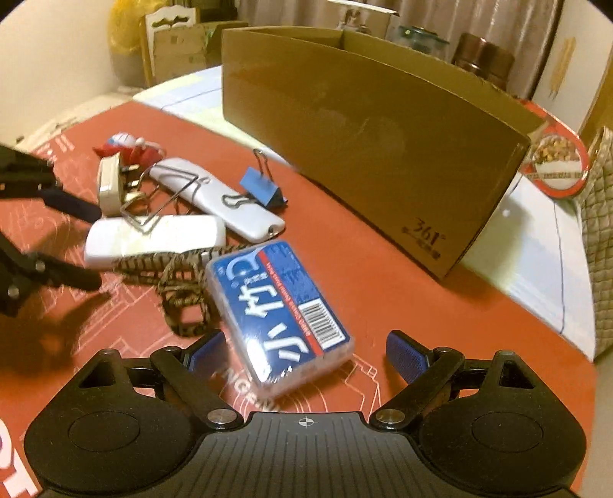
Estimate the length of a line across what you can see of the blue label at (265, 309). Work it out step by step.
Physical size: about 4.8 cm
Opposite edges: (237, 324), (315, 285)
Size in the image = sqrt((315 - 237)^2 + (324 - 285)^2) = 87 px
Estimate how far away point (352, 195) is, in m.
0.239
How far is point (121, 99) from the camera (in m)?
1.063
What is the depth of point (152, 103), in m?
0.379
